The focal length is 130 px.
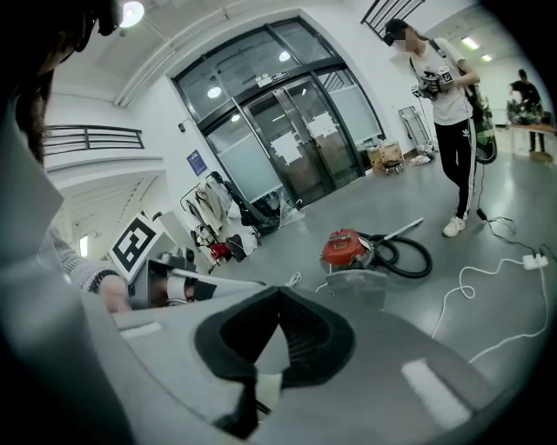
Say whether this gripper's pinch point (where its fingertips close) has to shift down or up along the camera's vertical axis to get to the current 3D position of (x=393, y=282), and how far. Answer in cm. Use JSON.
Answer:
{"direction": "down", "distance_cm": 35.3}

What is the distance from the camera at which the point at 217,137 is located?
7.809 ft

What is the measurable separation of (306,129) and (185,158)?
2494mm

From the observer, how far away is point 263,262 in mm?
1788

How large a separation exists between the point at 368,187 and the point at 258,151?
2.192 m

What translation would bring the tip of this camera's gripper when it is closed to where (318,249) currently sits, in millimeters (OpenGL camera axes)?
(448, -257, -1318)

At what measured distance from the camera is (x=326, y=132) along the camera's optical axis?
2.321m

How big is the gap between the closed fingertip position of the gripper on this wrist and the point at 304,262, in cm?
134.2

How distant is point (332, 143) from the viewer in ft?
7.886

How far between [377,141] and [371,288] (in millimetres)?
3561

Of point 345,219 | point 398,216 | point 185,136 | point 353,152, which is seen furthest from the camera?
point 353,152

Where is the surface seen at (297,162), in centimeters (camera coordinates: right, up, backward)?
(37.5, 119.3, -253.1)

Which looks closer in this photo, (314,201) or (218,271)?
(218,271)

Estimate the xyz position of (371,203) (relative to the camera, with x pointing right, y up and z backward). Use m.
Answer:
(1.268, 0.243, -1.582)

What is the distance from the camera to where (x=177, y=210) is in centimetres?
249.3

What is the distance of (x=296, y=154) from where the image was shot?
2.467 m

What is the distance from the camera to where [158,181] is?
2288 millimetres

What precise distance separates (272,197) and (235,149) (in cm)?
135.3

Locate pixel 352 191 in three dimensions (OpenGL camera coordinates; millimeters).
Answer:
(1374, 555, -2221)

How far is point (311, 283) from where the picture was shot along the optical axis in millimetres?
1066

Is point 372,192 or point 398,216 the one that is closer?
point 398,216

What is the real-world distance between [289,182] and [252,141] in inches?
44.50

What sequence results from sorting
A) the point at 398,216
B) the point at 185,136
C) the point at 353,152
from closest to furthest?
1. the point at 398,216
2. the point at 185,136
3. the point at 353,152

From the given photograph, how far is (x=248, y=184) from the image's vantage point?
8.877 ft

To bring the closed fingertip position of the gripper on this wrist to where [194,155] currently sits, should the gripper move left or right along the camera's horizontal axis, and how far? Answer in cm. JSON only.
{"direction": "left", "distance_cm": 163.0}

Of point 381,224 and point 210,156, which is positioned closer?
point 381,224

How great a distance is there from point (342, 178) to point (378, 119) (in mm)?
1726
